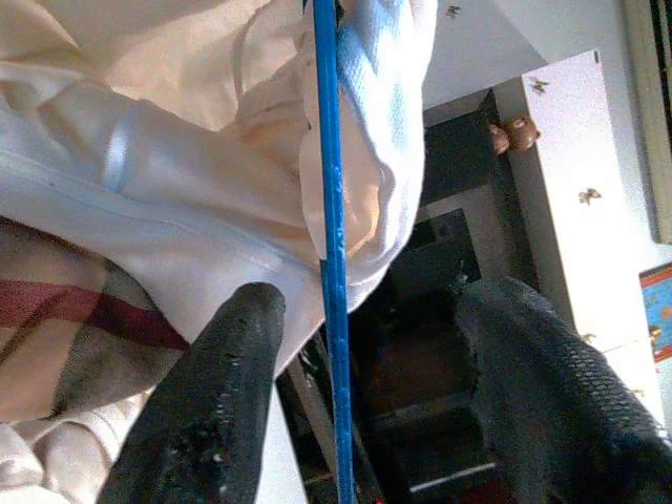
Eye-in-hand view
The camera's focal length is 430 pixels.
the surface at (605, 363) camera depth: 6.7 centimetres
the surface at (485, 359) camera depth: 9.1 centimetres
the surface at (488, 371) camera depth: 9.0 centimetres
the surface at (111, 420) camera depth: 16.8 centimetres
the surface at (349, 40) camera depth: 8.0 centimetres
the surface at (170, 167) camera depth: 15.3 centimetres
